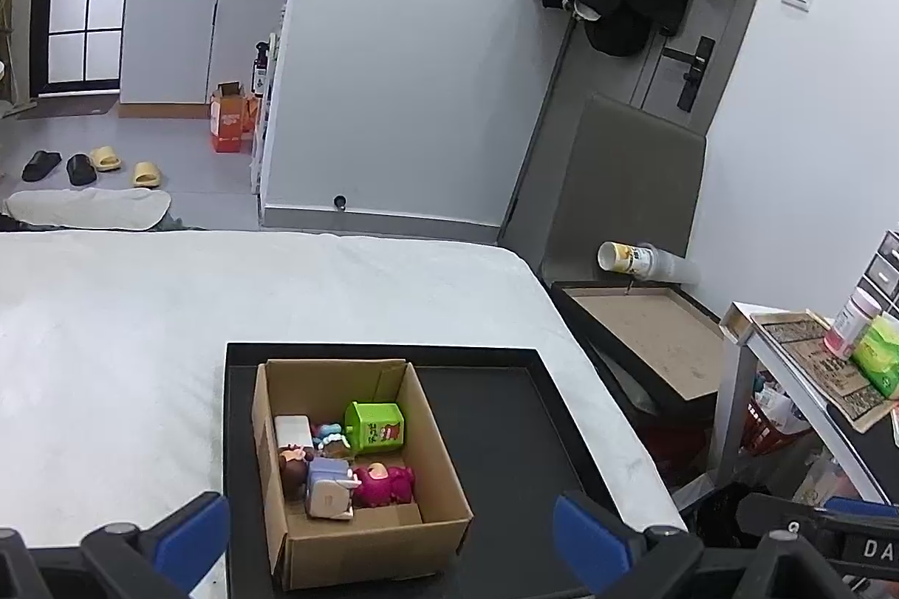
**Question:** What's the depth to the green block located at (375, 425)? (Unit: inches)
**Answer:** 21.2 in

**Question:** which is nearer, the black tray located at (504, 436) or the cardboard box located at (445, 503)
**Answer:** The cardboard box

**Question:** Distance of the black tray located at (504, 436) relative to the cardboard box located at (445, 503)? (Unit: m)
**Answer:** 0.200 m

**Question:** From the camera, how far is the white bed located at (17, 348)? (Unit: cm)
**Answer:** 58.7 cm

